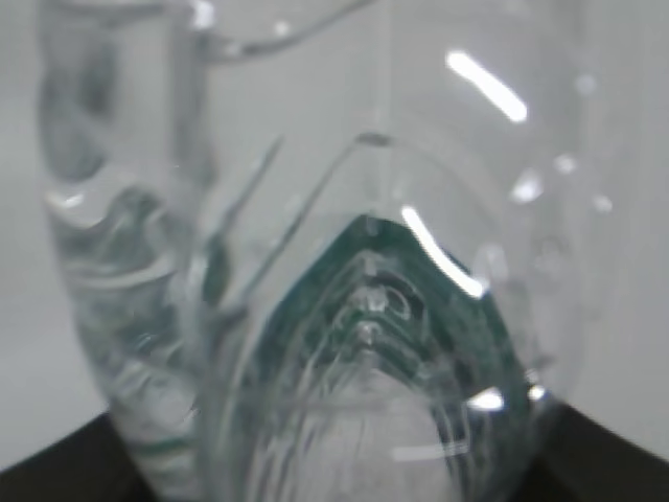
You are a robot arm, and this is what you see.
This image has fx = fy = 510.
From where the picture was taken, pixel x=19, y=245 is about 22.5 cm away.
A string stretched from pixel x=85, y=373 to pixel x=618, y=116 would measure 38.3 cm.
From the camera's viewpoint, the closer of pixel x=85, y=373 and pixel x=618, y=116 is pixel x=85, y=373.
